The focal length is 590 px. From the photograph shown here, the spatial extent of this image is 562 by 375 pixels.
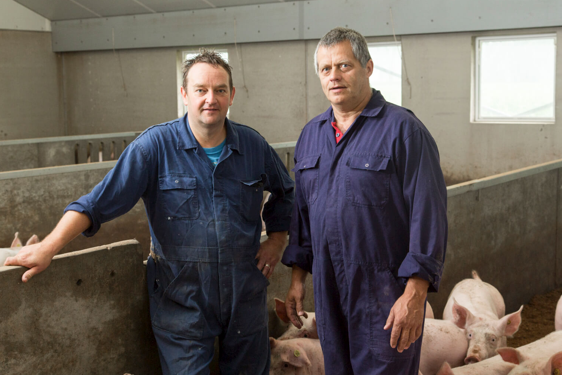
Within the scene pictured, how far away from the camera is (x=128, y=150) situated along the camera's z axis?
2.38 m

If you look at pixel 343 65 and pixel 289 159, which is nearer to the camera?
pixel 343 65

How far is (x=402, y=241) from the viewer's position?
2.15 m

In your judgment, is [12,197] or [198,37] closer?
[12,197]

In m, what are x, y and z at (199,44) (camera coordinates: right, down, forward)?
(-1.45, -2.54, 10.56)

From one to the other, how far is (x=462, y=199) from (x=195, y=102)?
2.61 meters

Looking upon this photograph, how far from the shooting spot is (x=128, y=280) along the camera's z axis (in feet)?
8.54

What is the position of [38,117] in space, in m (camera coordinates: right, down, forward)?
(-4.98, -1.43, 12.24)

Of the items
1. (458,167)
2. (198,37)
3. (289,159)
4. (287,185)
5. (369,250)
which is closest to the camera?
(369,250)

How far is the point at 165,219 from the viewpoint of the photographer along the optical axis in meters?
2.42

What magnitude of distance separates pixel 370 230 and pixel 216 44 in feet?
29.3

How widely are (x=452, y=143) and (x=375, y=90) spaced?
21.7 ft

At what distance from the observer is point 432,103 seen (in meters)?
8.66

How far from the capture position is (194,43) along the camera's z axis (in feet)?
34.7

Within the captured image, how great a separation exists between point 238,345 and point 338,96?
1.12m

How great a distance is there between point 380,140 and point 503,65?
6.97m

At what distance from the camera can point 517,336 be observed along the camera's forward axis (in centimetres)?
441

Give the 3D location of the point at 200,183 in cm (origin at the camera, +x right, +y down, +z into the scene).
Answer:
(-33, -2, 241)

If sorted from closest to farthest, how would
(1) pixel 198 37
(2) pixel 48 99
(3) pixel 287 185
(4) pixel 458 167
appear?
(3) pixel 287 185 → (4) pixel 458 167 → (1) pixel 198 37 → (2) pixel 48 99

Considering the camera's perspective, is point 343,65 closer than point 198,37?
Yes

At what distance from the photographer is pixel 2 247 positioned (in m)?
4.64

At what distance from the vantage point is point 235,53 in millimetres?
10413

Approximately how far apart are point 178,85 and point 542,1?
6389 millimetres
